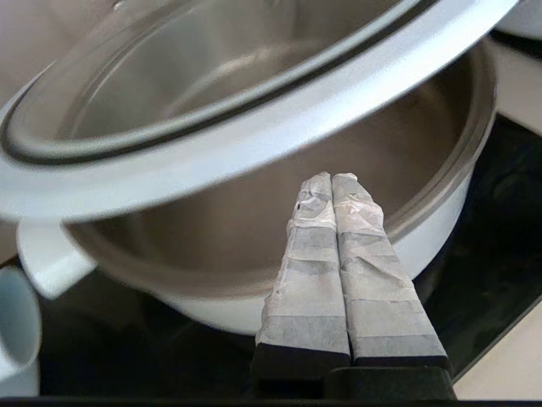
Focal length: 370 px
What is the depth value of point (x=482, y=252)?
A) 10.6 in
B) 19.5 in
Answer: A
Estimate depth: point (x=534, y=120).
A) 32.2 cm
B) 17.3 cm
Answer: A
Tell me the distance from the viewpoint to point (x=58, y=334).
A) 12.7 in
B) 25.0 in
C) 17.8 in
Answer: A
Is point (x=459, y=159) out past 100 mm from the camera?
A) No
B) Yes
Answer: B
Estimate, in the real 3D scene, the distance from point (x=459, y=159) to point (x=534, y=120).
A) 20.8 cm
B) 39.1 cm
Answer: A
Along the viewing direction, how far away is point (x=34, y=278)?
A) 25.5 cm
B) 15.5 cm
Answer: A
